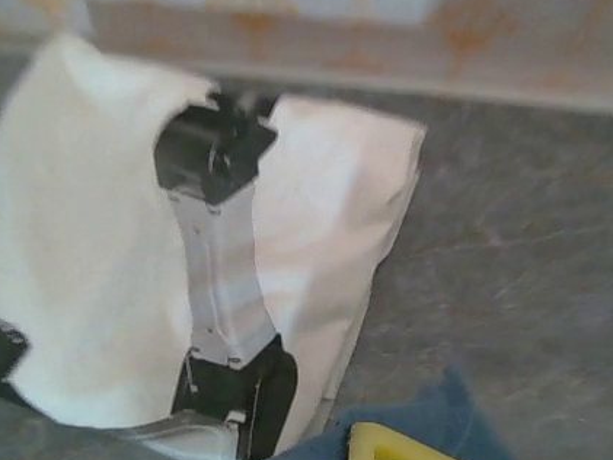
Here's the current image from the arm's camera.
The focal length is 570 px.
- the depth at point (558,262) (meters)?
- The depth is 0.341m.
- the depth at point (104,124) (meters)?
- The depth is 0.328m.
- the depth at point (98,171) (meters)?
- The depth is 0.319m.
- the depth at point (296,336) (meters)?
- The depth is 0.305m.
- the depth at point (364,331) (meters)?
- The depth is 0.330m.
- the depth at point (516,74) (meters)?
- The depth is 0.390m.
